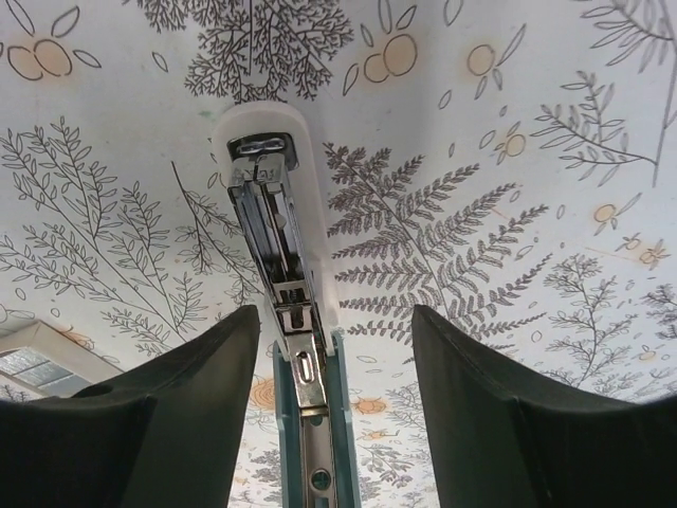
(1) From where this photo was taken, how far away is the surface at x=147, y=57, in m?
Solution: Somewhere near 0.114 meters.
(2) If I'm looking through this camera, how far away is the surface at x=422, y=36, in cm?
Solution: That's 11.5 centimeters.
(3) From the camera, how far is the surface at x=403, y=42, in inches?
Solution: 4.6 inches.
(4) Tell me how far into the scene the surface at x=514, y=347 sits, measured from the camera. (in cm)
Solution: Looks like 22.9 centimeters.
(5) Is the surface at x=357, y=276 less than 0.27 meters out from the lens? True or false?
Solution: True.
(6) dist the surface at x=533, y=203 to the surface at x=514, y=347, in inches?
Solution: About 4.0 inches.
